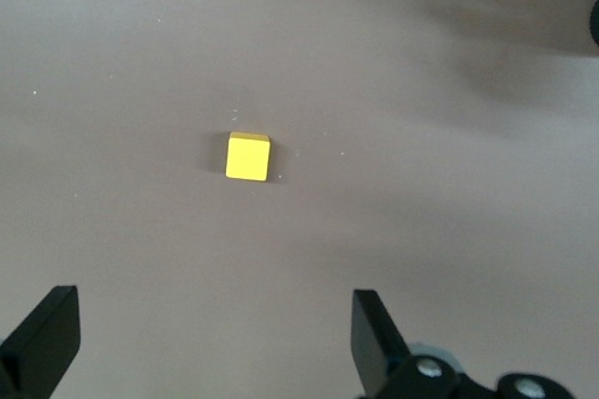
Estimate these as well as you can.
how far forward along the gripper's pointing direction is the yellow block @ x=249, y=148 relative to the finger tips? It's 40.6 centimetres.
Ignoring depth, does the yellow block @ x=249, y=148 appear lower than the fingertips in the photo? No.
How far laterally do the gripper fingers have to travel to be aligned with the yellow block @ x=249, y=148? Something like 1.3 centimetres to the right.
